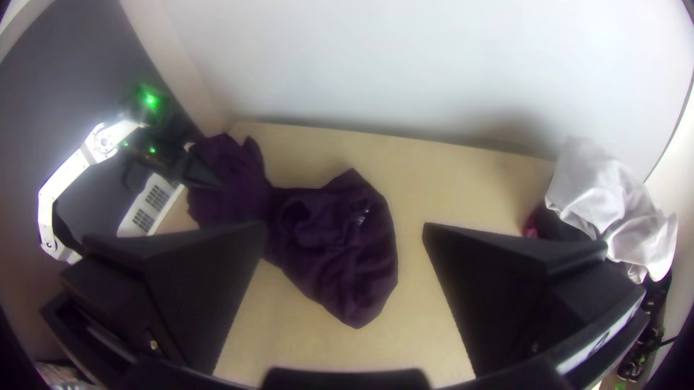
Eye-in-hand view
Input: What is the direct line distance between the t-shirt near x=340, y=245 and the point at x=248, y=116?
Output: ~88.9 cm
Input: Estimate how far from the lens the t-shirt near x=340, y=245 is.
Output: ~41.1 cm
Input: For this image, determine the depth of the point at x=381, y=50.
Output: ~56.3 cm
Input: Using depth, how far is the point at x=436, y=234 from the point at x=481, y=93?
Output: ~56.1 cm
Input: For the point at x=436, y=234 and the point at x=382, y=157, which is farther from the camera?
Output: The point at x=382, y=157
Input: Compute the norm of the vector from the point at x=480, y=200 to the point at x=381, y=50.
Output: ~41.6 cm
